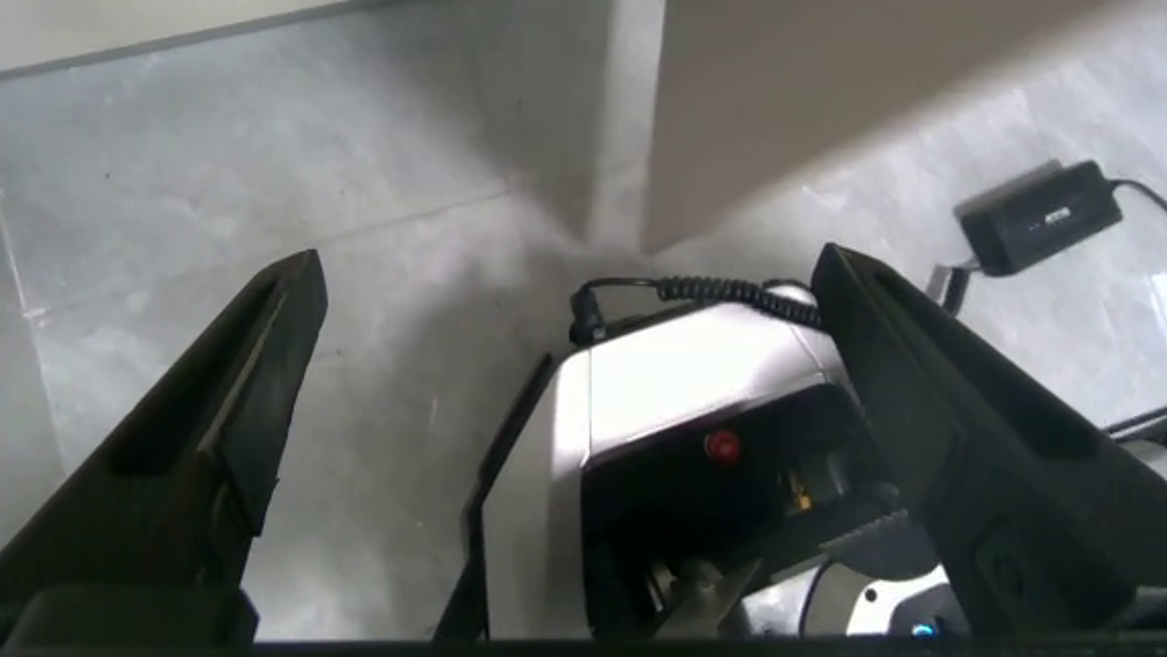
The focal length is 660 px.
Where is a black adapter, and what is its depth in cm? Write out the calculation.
Pixel: (1056, 207)
Edge pixels: (970, 247), (1110, 182)
Size in pixels = √((1110 - 970)² + (247 - 182)²) = 154 px
Physical size ≈ 21.0 cm
Distance from the camera = focal length × physical size / size in pixels = 660 × 21.0 / 154 = 90.0 cm
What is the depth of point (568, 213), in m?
0.845
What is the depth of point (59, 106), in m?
0.757
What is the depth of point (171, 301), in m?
0.763
